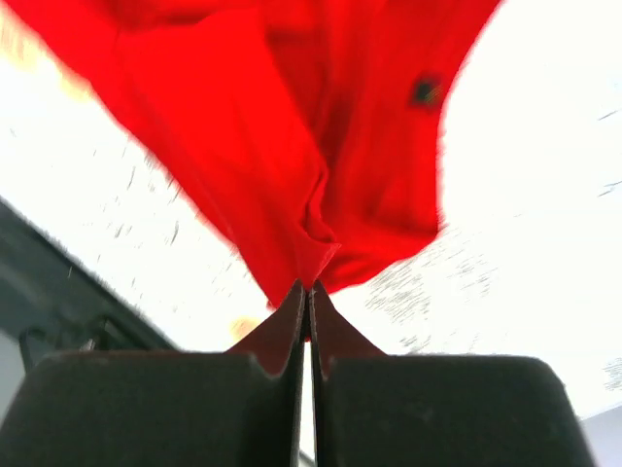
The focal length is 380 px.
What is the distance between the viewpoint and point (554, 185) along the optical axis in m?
0.240

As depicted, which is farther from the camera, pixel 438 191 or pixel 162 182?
pixel 162 182

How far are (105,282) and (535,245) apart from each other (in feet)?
1.097

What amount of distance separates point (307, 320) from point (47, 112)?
26.3 centimetres

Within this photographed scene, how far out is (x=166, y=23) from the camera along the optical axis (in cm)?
21.0

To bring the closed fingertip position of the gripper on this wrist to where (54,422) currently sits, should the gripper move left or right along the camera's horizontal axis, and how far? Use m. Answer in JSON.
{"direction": "left", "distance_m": 0.019}

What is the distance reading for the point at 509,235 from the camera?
258 millimetres

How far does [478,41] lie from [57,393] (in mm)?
246

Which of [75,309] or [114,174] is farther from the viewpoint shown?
[75,309]

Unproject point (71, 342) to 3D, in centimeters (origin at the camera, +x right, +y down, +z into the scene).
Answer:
(-22.3, 9.8, 35.1)

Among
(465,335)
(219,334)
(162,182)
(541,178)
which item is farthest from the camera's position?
(219,334)

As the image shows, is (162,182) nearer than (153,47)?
No

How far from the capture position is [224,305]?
1.034ft

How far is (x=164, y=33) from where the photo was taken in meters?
0.207

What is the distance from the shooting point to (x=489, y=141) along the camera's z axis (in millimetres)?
233

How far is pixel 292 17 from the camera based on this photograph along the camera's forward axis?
0.213 meters

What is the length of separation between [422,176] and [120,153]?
20.9 centimetres

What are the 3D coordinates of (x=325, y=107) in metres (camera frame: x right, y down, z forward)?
(0.008, -0.078, 0.230)

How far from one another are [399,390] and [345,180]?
0.219 metres

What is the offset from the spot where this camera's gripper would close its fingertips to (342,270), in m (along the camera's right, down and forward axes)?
(0.023, 0.004, 0.118)

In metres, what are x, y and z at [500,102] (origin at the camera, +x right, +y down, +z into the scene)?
(0.111, -0.080, 0.223)

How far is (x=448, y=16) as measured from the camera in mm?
206

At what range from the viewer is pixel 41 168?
0.281 metres

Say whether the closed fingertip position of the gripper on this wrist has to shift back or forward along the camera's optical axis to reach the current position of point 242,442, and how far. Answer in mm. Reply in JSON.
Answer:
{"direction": "back", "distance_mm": 115}

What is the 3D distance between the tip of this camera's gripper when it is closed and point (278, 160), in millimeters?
96

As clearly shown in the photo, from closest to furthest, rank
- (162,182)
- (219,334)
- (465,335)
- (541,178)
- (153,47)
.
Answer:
1. (153,47)
2. (541,178)
3. (162,182)
4. (465,335)
5. (219,334)

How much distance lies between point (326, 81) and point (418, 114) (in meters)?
0.059
